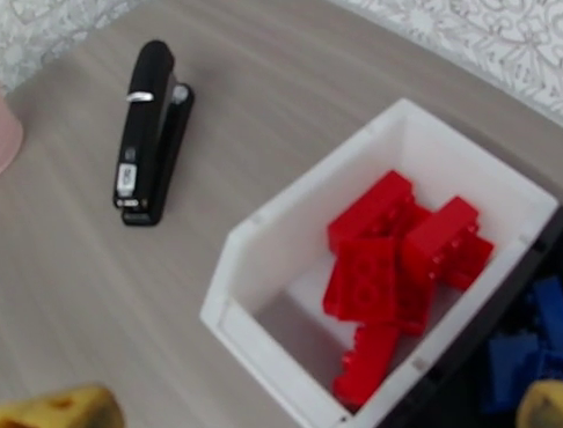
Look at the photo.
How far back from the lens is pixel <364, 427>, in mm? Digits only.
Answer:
218
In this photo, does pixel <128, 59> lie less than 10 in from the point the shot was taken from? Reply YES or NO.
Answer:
NO
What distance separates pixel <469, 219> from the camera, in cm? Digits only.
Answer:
26.8
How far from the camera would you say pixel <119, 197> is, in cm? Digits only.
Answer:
34.2
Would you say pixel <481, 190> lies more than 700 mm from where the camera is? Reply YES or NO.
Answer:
NO
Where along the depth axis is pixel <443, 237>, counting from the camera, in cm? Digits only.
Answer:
26.3
